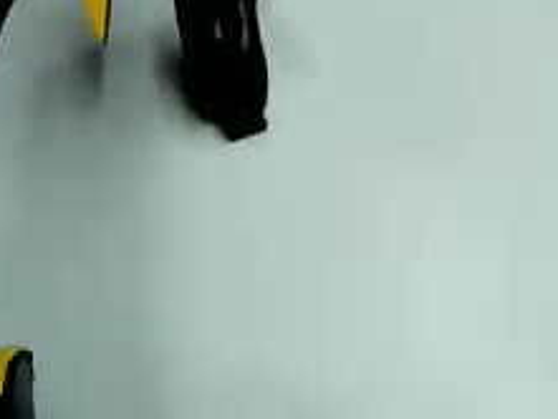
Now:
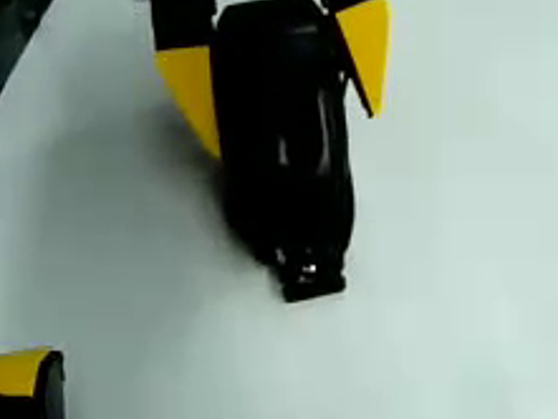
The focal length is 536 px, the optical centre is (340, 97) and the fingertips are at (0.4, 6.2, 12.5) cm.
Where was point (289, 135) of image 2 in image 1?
[221, 17]
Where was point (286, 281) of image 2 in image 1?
[227, 127]
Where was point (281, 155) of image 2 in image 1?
[217, 31]
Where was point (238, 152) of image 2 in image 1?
[191, 40]
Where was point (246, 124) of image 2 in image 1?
[195, 16]
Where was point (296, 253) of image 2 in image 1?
[233, 109]
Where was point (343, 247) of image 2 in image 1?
[263, 101]
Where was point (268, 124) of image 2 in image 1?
[209, 10]
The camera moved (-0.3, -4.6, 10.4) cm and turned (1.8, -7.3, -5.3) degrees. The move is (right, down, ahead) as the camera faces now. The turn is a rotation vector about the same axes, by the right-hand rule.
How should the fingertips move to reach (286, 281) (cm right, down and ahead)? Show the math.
In image 1: (227, 127)
Lens distortion: small
Corrected for the turn = (227, 127) rotated by (-1.8, 7.3, 5.3) degrees = (294, 136)
Disparity in y = 136 − 281 = -145 px
Pixels from centre = 136 − 97 = 39 px
Depth = (focal length × move down − pixels from centre × move ahead) ÷ disparity = (536 × (-4.6) − 39 × 10.4) ÷ (-145) = (-2465.6 − 405.6) ÷ (-145) = -2871.2 ÷ (-145) = 19.8 cm
Right of the camera ≈ -2.1 cm
Down from the camera ≈ 7.1 cm
Offset = (right, down, depth) − fingertips = (-2.1, 7.1, 19.8) − (0.4, 6.2, 12.5) = (-2.5, 0.9, 7.3) cm
Is that point where the fingertips would close? no
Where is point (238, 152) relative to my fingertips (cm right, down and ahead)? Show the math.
In image 1: (191, 40)
Lens distortion: small
Corrected for the turn = (191, 40) rotated by (-1.8, 7.3, 5.3) degrees = (268, 48)
Disparity in y = 48 − 152 = -104 px
Pixels from centre = 48 − 97 = -49 px
Depth = (focal length × move down − pixels from centre × move ahead) ÷ disparity = (536 × (-4.6) − (-49) × 10.4) ÷ (-104) = (-2465.6 − (-509.6)) ÷ (-104) = -1956 ÷ (-104) = 18.8 cm
Right of the camera = (x − centre x) × depth ÷ focal length = (238 − 340) × 18.8 ÷ 536 = -3.6 cm
Down from the camera = (y − centre y) × depth ÷ focal length = (152 − 97) × 18.8 ÷ 536 = 1.9 cm
Offset = (right, down, depth) − fingertips = (-3.6, 1.9, 18.8) − (0.4, 6.2, 12.5) = (-4.0, -4.3, 6.3) cm
Is that point where the fingertips would close? no
